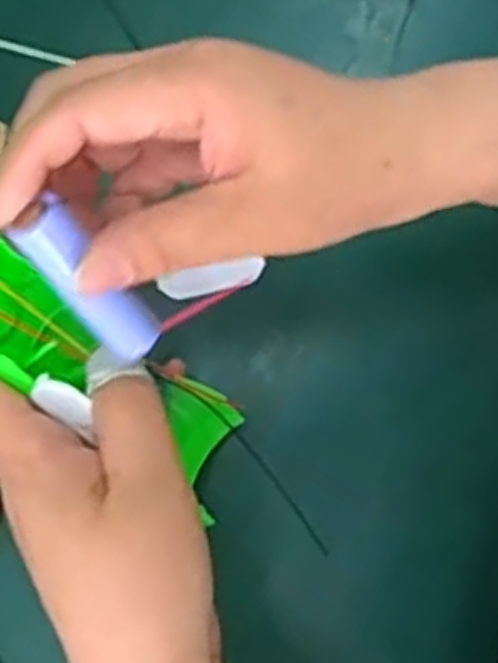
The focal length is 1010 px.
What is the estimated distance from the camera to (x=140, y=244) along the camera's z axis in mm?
308

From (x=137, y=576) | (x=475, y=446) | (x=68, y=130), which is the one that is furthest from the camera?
(x=475, y=446)

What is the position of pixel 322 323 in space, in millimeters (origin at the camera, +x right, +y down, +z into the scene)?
(35, -4, 496)

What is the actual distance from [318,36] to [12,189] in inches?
9.76

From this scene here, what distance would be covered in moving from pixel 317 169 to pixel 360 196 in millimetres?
19

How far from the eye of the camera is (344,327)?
0.495 m

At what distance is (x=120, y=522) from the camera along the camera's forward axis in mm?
333

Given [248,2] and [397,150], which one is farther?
[248,2]

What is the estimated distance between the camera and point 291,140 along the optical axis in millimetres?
303

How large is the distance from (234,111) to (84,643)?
174mm

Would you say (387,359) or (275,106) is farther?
(387,359)

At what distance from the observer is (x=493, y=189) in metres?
0.346

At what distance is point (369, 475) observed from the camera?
0.492m

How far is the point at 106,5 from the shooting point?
0.498m

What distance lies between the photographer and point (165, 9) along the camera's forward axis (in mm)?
494

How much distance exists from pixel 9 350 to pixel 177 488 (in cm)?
7.4

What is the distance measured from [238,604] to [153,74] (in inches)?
11.01

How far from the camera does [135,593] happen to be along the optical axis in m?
0.326

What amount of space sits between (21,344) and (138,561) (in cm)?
8.3

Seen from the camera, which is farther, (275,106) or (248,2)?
(248,2)

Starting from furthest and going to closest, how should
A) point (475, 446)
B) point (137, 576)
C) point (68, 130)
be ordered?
point (475, 446) > point (137, 576) > point (68, 130)

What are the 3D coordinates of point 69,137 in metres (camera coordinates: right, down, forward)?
(-0.053, -0.058, 0.296)

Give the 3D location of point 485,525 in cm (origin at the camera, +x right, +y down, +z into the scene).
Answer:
(10.9, 8.8, 48.4)
